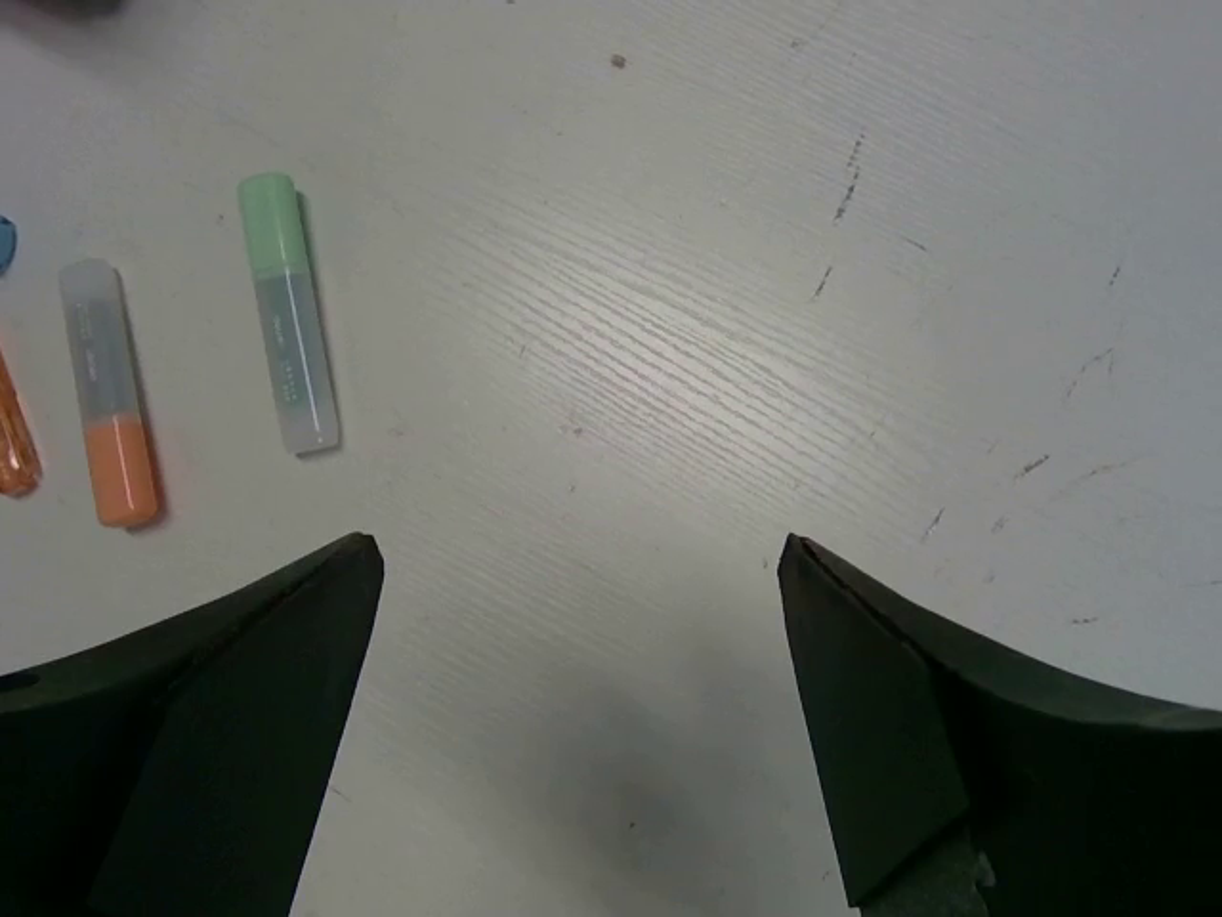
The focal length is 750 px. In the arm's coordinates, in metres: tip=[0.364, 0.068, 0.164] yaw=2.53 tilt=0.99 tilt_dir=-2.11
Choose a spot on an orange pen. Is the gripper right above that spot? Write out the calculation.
Orange pen: pixel (117, 444)
Spot straight below the gripper: (639, 550)
Offset right in the picture ~ -0.219 m
Offset up in the picture ~ 0.042 m
Picture right, in the arm's axes = (cos(yaw), sin(yaw)) = (cos(2.53), sin(2.53)) = (-0.819, 0.574)
Picture up, in the arm's axes = (-sin(yaw), cos(yaw)) = (-0.574, -0.819)
Move = offset right * picture right + offset up * picture up = -0.219 * (-0.819, 0.574) + 0.042 * (-0.574, -0.819) = (0.155, -0.160) m
Target = tip + move = (0.364, 0.068) + (0.155, -0.160) = (0.519, -0.092) m
Length of the move = sqrt(0.155**2 + (-0.160)**2) = 0.223 m
Lined up (within 0.02 m)? 0.223 >= 0.02, so no
